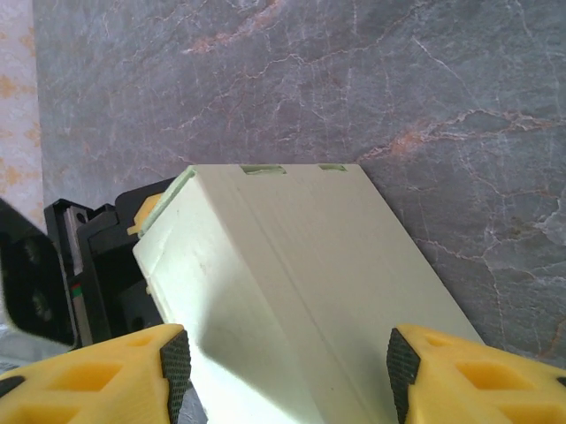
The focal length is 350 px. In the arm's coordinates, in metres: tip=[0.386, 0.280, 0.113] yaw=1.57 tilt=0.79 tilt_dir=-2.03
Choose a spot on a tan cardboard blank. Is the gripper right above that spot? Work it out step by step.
Tan cardboard blank: at (289, 273)
Going straight down, the gripper lands at: (287, 339)
Offset right in the picture ≈ -0.003 m
Offset up in the picture ≈ 0.017 m
Picture right, in the arm's axes = (cos(yaw), sin(yaw)) = (cos(1.57), sin(1.57)) = (0.001, 1.000)
Picture up, in the arm's axes = (-sin(yaw), cos(yaw)) = (-1.000, 0.001)
Move = offset right × picture right + offset up × picture up = -0.003 × (0.001, 1.000) + 0.017 × (-1.000, 0.001) = (-0.017, -0.003) m
Target = tip + move = (0.386, 0.280) + (-0.017, -0.003) = (0.369, 0.277) m
Length of the move = √((-0.017)² + (-0.003)²) = 0.017 m
Lined up (within 0.02 m)? 0.017 < 0.02, so yes
